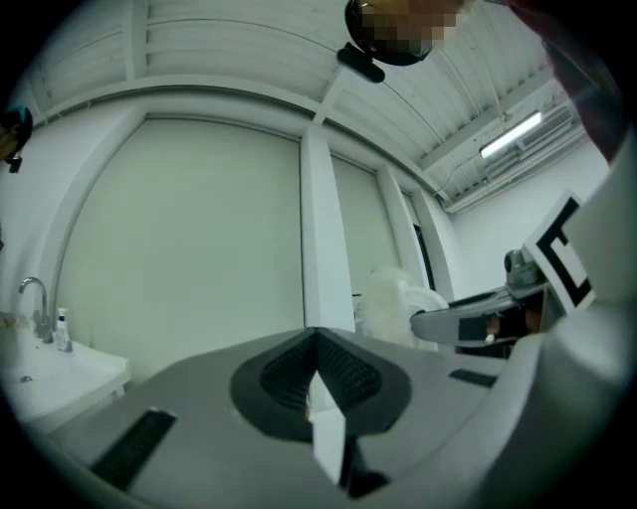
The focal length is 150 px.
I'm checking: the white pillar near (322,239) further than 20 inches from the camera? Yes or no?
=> Yes
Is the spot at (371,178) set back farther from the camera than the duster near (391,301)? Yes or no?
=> Yes
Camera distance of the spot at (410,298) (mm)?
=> 154 millimetres
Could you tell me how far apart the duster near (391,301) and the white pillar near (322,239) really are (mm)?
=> 715 millimetres
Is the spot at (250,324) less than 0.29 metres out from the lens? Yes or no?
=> No
